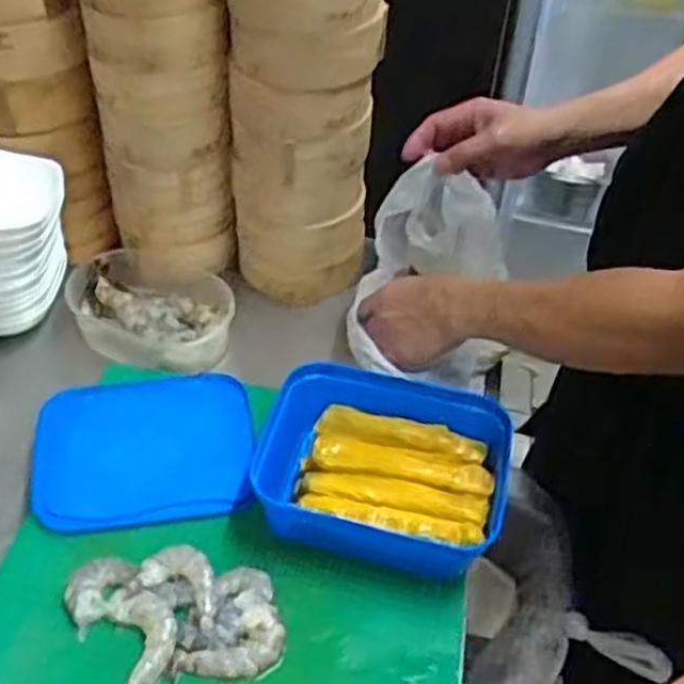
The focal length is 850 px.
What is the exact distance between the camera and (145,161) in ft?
2.96

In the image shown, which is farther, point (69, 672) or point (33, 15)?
point (33, 15)

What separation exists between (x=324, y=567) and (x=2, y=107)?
22.90 inches

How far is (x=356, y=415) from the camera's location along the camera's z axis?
0.79 metres

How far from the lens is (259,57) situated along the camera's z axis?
78.9 cm

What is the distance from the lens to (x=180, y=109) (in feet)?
2.82

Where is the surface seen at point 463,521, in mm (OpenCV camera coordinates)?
(96, 144, 700)

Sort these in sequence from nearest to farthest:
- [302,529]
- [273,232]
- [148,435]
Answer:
[302,529]
[148,435]
[273,232]

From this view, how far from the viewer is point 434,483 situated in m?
0.73

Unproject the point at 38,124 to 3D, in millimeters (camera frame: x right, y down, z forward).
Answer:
(-331, -238, 895)

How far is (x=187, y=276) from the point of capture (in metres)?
0.98

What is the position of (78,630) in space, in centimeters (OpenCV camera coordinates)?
(-20.9, 22.8, 65.8)

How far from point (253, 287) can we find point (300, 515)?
1.278ft

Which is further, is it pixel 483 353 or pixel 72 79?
pixel 483 353

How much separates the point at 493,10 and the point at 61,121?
2.112 ft

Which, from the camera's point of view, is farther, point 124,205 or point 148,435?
point 124,205

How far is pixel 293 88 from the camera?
2.604 ft

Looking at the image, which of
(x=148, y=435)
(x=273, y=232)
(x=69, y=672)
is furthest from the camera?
(x=273, y=232)

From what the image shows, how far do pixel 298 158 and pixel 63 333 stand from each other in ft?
1.19

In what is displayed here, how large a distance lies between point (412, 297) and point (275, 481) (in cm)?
22.7

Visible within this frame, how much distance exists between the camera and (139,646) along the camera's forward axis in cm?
65.1

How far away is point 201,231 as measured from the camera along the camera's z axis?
979 mm

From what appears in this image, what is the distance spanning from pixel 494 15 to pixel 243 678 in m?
0.97
